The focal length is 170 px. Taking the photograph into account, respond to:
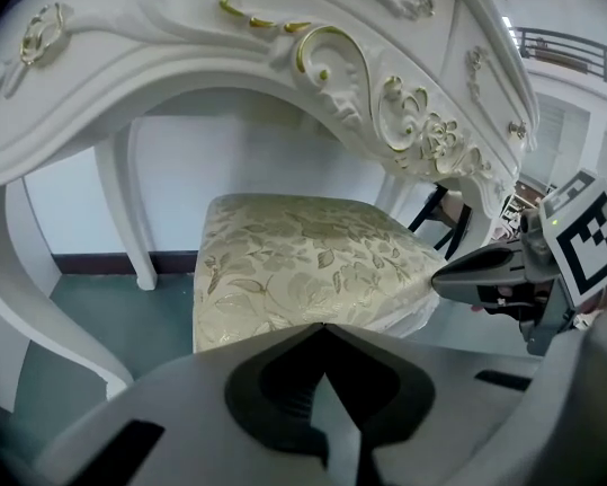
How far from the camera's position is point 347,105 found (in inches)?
3.08

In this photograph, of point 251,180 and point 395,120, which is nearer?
point 395,120

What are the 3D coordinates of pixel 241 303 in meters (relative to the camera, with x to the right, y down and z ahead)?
(-0.044, 0.043, 0.115)

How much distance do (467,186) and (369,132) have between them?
246mm

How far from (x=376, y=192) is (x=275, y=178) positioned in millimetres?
445

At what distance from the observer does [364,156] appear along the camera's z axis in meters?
0.116

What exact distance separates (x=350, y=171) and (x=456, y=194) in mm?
404

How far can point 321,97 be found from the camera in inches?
2.87

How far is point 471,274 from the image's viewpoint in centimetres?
11.5

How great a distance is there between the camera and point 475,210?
9.00 inches

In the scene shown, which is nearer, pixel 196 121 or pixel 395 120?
pixel 395 120

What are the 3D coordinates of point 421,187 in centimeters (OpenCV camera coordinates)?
(52.7, -25.2, 63.5)

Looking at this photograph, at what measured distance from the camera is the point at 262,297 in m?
0.118

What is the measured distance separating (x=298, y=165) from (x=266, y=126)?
0.152 metres

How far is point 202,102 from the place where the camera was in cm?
32.3

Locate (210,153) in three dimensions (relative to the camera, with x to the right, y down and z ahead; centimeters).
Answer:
(-25.8, -23.8, 40.9)

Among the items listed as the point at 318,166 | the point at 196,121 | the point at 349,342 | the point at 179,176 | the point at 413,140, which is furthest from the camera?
the point at 318,166

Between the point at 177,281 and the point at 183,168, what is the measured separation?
15.68 inches

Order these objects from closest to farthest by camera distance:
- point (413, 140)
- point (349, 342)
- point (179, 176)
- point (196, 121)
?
point (349, 342) → point (413, 140) → point (196, 121) → point (179, 176)

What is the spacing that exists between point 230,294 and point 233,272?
0.060 ft

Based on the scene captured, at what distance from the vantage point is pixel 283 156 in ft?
1.574

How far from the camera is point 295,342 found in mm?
83

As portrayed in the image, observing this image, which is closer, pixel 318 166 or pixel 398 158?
pixel 398 158
